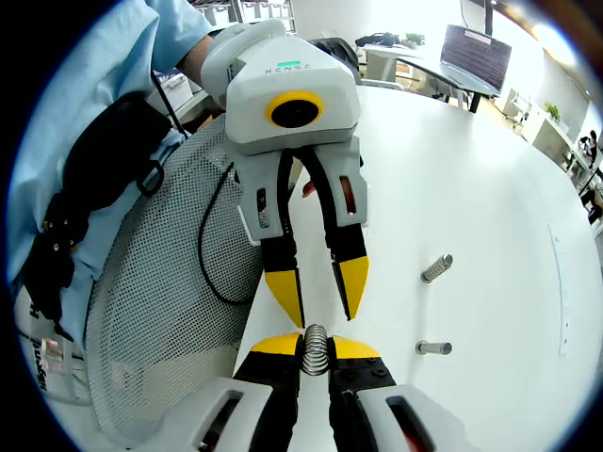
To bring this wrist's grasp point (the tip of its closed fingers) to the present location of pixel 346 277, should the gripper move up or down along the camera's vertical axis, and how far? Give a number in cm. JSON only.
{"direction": "up", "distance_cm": 3.7}

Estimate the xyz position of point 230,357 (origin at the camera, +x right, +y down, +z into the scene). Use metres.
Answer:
(-0.110, 0.160, 0.224)

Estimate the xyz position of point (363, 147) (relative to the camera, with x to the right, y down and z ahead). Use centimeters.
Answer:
(9.6, -17.2, 33.1)

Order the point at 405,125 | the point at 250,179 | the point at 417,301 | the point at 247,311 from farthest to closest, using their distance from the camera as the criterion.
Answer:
the point at 405,125, the point at 247,311, the point at 417,301, the point at 250,179

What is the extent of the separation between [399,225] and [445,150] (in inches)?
9.46

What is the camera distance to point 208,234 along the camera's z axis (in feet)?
0.727

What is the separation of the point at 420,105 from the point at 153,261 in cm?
68.5

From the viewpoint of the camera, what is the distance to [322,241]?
0.252 meters

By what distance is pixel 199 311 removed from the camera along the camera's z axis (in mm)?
201

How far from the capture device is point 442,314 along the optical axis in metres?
0.188

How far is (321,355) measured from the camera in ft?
0.303

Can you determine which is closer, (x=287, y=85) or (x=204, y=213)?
(x=287, y=85)

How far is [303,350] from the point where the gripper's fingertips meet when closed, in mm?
31

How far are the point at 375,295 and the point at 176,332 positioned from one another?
23.6cm

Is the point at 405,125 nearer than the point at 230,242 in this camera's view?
No

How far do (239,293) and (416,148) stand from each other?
400mm

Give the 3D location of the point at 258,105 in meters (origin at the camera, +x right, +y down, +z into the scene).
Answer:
(-0.023, -0.058, 0.070)

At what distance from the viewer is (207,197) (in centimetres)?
21.9

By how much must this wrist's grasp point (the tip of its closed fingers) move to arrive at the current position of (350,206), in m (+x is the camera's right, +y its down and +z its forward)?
(0.022, -0.084, 0.002)

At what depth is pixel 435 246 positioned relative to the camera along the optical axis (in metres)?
0.229

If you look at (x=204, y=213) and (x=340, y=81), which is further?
(x=204, y=213)

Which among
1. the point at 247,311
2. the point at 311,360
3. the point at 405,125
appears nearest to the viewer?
the point at 311,360

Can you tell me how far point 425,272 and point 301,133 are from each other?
202 millimetres

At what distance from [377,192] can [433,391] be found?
11.04 inches

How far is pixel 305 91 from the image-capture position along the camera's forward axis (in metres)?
0.066

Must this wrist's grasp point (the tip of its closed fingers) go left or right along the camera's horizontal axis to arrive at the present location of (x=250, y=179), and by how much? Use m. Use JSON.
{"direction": "left", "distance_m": 0.044}

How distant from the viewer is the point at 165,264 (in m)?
0.176
